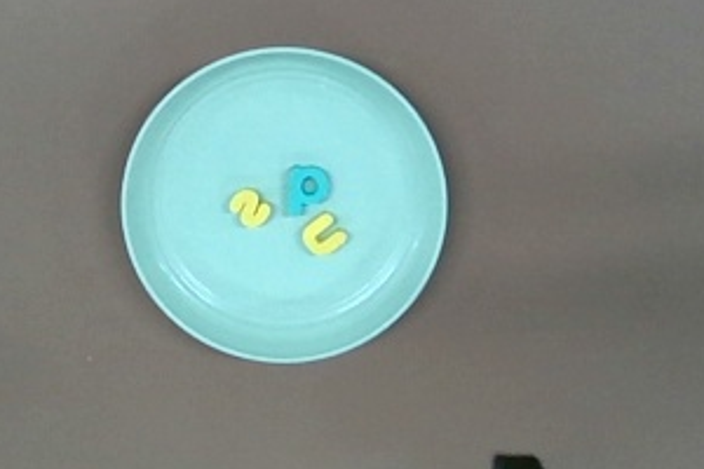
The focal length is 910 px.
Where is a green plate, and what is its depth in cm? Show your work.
Location: (219, 284)
Endpoints: (120, 205), (449, 205)
Size in the image = 449 - 120 = 329 px
Real size ≈ 20.1 cm
Depth = focal length · real size / size in the image = 910 · 20.1 / 329 = 55.6 cm
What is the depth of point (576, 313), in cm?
59.1
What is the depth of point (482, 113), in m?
0.57
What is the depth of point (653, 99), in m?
0.56
